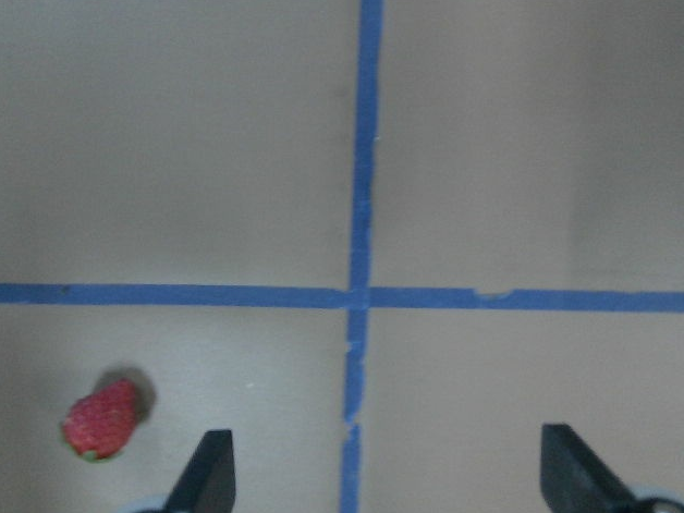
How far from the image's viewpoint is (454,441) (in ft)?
0.812

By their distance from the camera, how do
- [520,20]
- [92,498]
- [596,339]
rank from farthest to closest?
[92,498] > [596,339] > [520,20]

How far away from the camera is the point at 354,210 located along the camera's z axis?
0.228 meters

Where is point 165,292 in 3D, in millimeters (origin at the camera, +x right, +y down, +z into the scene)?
(-83, 17, 237)

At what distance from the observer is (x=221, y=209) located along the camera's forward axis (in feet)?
0.752

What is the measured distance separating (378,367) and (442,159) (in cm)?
10.1

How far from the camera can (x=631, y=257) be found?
230 millimetres

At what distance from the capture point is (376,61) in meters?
0.217

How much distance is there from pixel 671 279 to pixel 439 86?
13.9cm

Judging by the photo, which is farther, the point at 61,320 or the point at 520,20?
the point at 61,320

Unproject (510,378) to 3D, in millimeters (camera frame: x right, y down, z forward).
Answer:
(80, 58, 241)

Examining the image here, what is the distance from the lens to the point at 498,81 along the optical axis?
217mm

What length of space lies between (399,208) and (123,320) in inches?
5.49

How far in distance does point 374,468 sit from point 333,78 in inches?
7.33

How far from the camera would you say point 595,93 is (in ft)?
0.712

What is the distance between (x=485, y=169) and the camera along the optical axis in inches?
8.81

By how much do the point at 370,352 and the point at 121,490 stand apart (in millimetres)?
146

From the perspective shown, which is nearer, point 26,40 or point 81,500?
point 26,40

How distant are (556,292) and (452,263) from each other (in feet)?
0.165

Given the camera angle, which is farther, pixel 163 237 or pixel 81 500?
pixel 81 500

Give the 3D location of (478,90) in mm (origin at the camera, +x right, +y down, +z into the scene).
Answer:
(59, -72, 218)

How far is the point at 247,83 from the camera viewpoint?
0.219m

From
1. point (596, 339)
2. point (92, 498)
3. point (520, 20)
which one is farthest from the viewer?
point (92, 498)
